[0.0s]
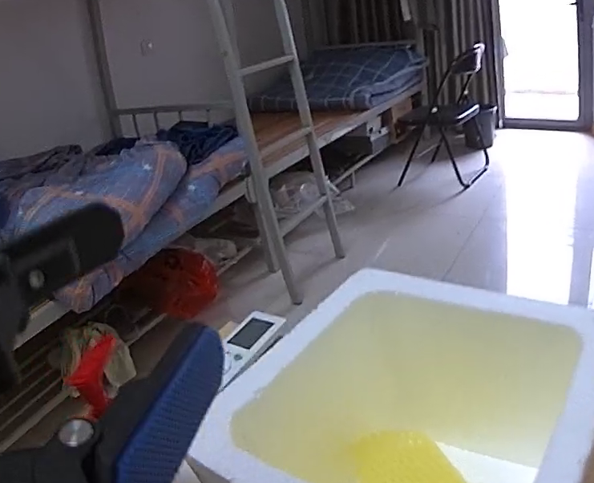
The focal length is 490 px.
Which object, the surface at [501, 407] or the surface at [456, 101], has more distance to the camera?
the surface at [456, 101]
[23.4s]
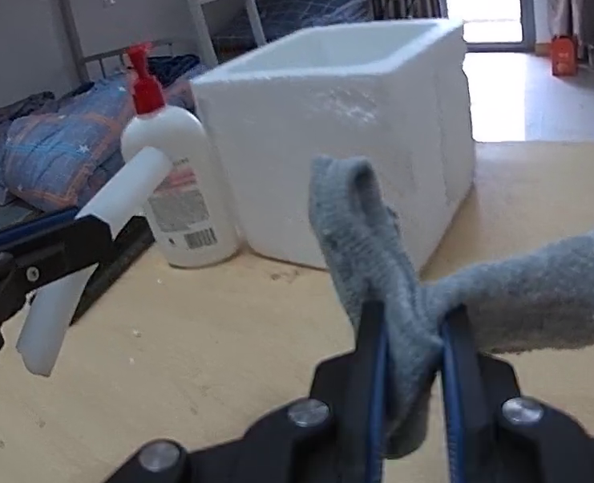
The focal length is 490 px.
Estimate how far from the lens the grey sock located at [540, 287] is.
0.12 metres
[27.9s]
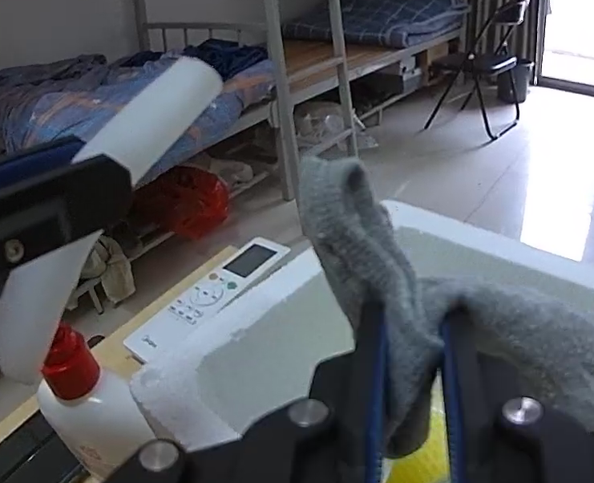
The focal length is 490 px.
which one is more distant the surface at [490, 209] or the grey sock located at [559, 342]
the surface at [490, 209]
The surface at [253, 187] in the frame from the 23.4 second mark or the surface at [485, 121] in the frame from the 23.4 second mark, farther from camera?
the surface at [485, 121] in the frame from the 23.4 second mark
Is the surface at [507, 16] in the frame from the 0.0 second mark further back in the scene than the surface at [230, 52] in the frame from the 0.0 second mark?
yes
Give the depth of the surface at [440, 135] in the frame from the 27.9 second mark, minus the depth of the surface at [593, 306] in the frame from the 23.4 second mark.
2.44 metres
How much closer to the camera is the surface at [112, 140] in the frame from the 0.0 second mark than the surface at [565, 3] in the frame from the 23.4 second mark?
0.49 metres
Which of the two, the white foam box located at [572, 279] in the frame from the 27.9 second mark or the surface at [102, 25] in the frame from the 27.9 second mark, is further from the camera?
the surface at [102, 25] in the frame from the 27.9 second mark
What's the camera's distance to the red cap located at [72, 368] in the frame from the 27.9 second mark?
0.20 metres
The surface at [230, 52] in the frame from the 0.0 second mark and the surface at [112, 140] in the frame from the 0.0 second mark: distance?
0.97 metres
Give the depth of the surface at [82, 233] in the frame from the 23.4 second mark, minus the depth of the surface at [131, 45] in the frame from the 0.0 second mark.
-2.31 metres
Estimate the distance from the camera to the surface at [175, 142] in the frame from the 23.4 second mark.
0.39 metres
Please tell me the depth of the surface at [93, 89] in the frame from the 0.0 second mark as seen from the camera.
2.35 metres
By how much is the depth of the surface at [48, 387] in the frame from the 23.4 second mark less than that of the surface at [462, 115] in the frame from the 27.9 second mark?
2.42 metres
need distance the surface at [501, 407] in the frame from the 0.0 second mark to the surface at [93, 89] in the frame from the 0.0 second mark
2.55 metres
